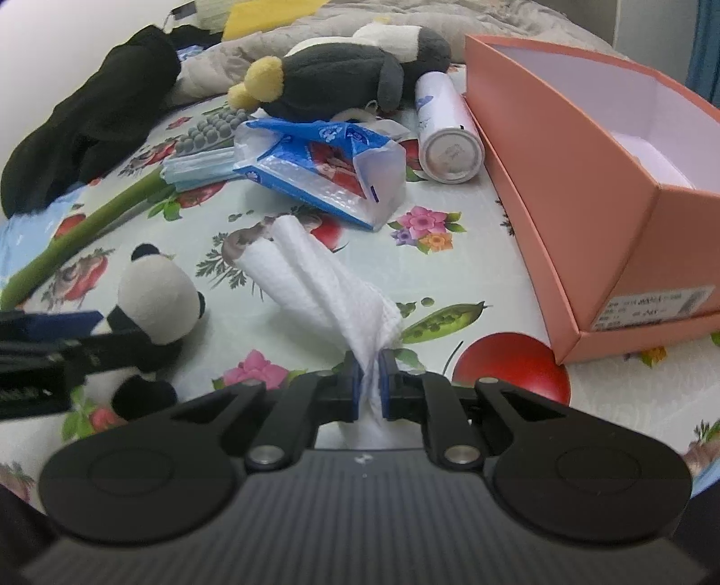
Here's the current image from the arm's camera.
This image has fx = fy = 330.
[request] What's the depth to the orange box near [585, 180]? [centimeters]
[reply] 12.9 cm
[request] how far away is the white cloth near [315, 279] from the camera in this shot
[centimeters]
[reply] 14.7 cm
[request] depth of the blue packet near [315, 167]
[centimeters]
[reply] 25.8 cm
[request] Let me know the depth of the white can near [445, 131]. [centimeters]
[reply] 26.1 cm
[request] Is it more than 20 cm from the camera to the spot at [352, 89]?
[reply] Yep
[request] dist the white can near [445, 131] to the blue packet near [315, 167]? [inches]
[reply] 4.5 in
